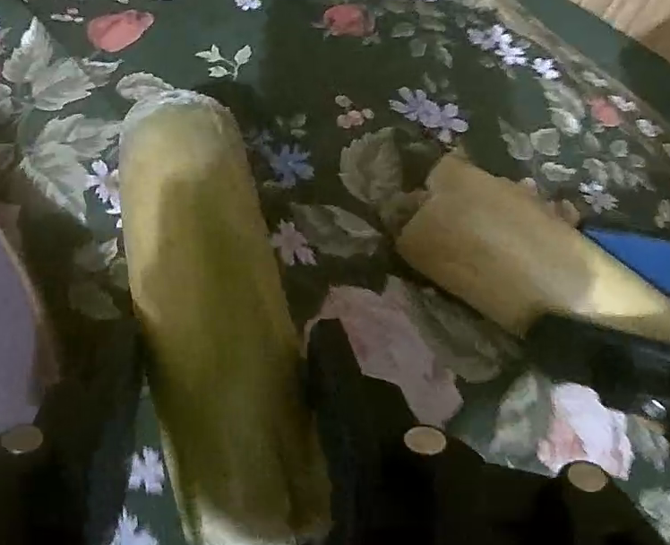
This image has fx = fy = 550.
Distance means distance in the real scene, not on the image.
How far is it from pixel column 389, row 212 over to pixel column 407, row 203? Roughly is fine. Tell me briefly.
=> They're about 8 millimetres apart.
Of pixel column 214, row 281 and pixel column 116, row 26, which is a longer way from the camera? Tell me briefly.
=> I think pixel column 116, row 26.
Range to pixel column 110, row 78? Roughly is fine. Tell me briefly.
=> I'd say 167 millimetres.
How much distance separates the camera from pixel column 407, row 203? Roughly is fine. Tell me briefly.
=> The depth is 179 millimetres.
Which is the far one, pixel column 254, row 40 or pixel column 32, row 254? Tell me briefly.
=> Pixel column 254, row 40 is more distant.
